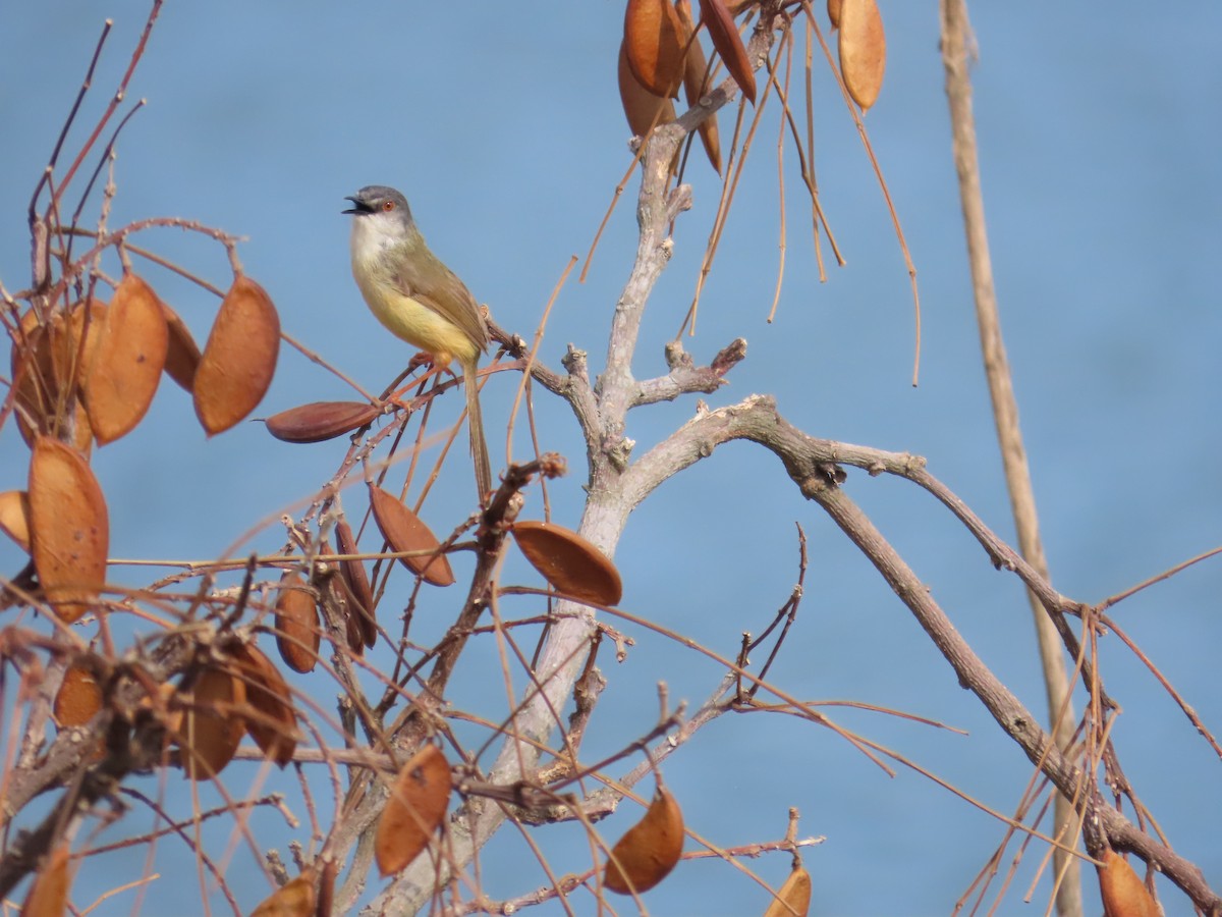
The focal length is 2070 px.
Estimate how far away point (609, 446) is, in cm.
59.1
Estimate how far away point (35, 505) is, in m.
0.444
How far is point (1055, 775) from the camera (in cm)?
56.7
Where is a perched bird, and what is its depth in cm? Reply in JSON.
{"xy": [420, 300], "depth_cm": 77.7}
